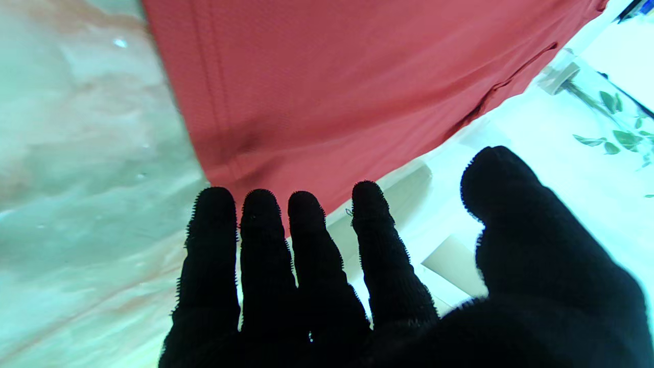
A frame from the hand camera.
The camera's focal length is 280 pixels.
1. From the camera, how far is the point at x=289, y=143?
It's about 19cm away.
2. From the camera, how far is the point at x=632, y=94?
It's about 91cm away.
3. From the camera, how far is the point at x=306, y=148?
It's about 21cm away.
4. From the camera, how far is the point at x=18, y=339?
It's about 18cm away.
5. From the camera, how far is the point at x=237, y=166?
It's about 18cm away.
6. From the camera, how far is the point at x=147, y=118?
It's about 12cm away.
